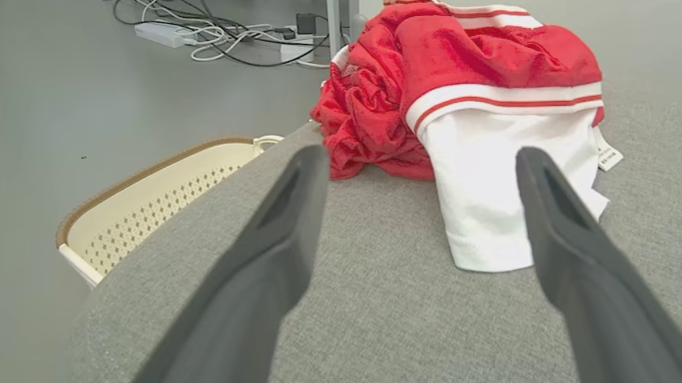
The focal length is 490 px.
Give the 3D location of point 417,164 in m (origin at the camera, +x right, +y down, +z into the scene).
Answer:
(0.052, -0.018, 0.330)

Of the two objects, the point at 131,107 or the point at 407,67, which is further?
the point at 131,107

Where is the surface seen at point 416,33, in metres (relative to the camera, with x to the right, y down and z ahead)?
(0.048, -0.102, 0.304)

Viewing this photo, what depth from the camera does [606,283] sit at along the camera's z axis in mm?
69

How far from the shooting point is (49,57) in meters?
1.735

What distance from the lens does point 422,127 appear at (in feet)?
0.922

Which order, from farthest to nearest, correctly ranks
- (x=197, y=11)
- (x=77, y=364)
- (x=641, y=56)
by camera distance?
(x=197, y=11)
(x=641, y=56)
(x=77, y=364)

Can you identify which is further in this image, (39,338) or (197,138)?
(197,138)

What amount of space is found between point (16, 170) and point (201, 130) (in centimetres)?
38.7

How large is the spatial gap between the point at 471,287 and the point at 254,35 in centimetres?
163.6

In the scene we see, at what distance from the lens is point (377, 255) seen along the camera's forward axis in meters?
0.289

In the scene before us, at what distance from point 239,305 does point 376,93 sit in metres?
0.255

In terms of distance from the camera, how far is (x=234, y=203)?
0.361 m

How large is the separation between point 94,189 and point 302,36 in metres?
0.846

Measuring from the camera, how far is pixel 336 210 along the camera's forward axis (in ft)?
1.071

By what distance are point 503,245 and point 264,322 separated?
215mm

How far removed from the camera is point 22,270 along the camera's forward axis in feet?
3.124

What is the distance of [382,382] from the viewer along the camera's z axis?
23.8 centimetres

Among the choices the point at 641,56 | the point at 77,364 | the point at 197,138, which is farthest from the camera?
the point at 197,138

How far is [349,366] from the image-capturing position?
246 millimetres

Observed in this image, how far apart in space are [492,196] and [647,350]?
0.215m

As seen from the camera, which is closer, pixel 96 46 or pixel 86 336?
pixel 86 336

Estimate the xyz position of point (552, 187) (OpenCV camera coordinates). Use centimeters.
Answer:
(3.9, 0.0, 8.6)
